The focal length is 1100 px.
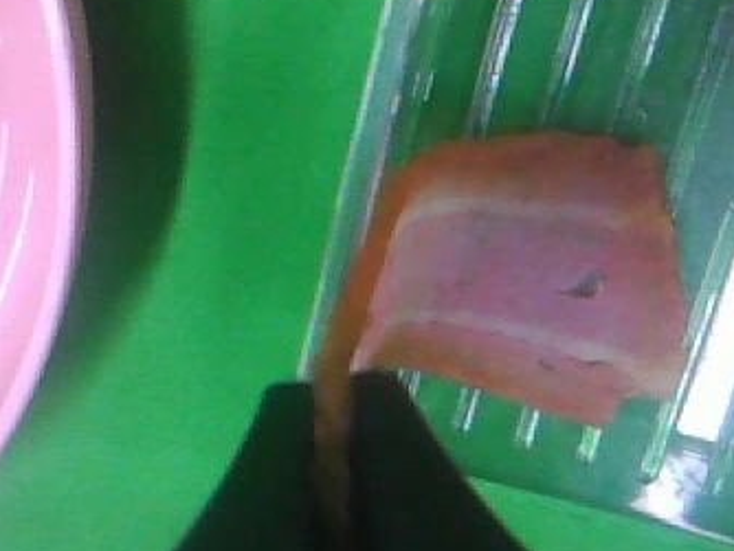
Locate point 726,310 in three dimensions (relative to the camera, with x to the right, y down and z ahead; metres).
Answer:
(0.062, 0.006, 0.196)

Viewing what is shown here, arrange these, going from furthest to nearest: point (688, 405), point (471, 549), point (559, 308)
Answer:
point (688, 405)
point (559, 308)
point (471, 549)

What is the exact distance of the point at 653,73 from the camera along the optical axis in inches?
7.21

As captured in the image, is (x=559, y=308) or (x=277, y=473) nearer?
(x=277, y=473)

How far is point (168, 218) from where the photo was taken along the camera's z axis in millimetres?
198

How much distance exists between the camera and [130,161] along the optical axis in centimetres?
19.5

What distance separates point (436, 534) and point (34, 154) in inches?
4.54

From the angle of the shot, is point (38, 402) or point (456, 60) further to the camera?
point (38, 402)

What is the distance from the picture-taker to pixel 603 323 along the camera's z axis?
0.180 m

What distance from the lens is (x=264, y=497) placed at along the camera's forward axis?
0.304ft

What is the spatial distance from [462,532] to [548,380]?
0.321 ft

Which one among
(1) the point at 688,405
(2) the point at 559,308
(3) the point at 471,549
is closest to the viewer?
(3) the point at 471,549

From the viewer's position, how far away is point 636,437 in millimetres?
205

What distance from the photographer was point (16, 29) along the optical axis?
17.7 cm

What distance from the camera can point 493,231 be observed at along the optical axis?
176 mm

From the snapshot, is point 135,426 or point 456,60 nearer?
point 456,60

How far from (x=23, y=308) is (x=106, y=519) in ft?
0.194

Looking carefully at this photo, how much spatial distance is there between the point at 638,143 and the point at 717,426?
0.178ft

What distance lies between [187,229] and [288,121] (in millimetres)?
28

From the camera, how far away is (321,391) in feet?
0.378

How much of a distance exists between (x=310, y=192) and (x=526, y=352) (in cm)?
4.7

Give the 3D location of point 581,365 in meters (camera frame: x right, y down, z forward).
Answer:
(0.034, 0.014, 0.181)

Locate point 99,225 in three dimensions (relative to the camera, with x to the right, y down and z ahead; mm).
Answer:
(-49, -9, 200)
